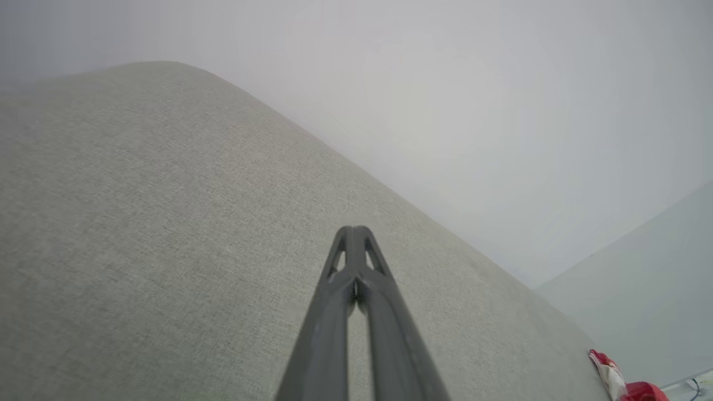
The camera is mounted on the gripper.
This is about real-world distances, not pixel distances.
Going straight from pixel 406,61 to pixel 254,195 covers 38.4 cm.
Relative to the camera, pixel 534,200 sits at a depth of 62.2 cm.
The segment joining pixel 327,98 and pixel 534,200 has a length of 52.2 cm.
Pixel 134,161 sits 22.2 cm from the camera.
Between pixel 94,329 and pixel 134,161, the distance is 13.4 cm.
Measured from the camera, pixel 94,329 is 14.4 cm away.
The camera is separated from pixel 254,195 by 26.6 cm.
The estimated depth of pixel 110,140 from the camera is 22.3 cm.
